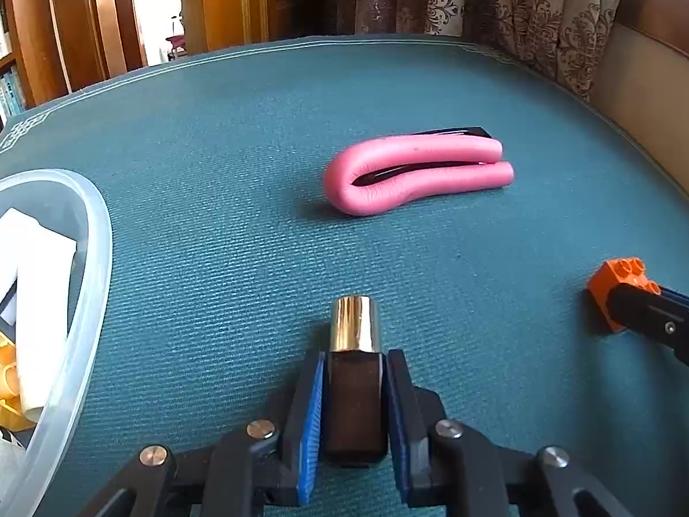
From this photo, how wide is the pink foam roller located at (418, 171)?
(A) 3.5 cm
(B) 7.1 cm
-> A
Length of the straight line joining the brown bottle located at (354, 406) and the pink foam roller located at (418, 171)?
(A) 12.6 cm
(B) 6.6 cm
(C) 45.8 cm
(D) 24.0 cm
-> A
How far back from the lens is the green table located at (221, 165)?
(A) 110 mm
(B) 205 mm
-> B
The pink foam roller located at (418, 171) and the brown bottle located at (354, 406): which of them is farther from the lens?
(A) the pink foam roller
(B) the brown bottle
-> A
